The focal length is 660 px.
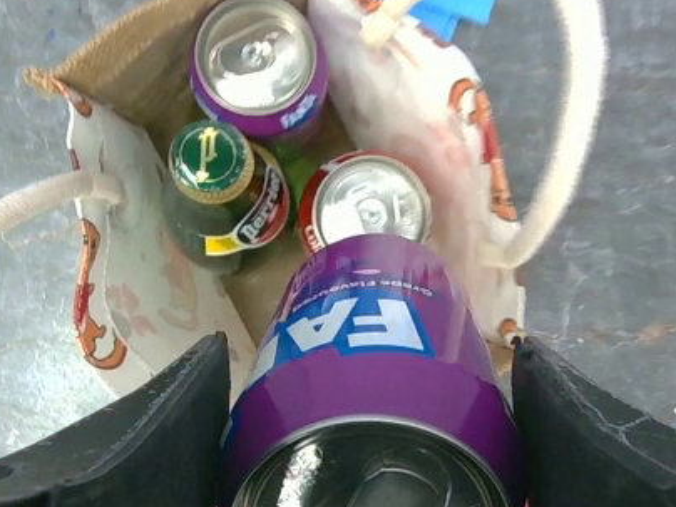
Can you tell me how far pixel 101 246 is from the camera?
0.920 feet

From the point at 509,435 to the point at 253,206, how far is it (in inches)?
6.73

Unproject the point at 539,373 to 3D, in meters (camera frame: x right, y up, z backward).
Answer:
(0.038, -0.023, -0.119)

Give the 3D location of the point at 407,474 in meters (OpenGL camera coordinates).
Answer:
(0.012, -0.039, -0.114)

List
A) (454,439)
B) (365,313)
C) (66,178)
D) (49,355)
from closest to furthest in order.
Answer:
(454,439) < (365,313) < (66,178) < (49,355)

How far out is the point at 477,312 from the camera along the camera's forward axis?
31.5 centimetres

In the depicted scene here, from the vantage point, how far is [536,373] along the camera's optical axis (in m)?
0.122

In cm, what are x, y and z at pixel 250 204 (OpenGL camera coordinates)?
(-3.5, 1.9, -26.6)

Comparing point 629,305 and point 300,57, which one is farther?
point 629,305

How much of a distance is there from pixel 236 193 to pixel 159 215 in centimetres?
13.5

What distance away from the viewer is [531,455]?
0.411 feet

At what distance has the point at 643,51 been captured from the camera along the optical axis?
0.426 metres

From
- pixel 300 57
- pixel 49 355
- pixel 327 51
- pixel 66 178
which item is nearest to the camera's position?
pixel 66 178

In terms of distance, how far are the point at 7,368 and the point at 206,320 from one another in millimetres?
134

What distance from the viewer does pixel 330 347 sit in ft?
0.418

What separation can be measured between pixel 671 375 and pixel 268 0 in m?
0.343

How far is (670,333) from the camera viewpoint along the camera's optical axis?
42.1 centimetres

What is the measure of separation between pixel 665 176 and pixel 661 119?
38mm

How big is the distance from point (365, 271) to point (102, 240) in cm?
16.0

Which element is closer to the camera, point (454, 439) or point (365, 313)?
point (454, 439)

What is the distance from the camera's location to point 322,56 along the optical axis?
31.1 centimetres

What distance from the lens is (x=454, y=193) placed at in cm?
33.3
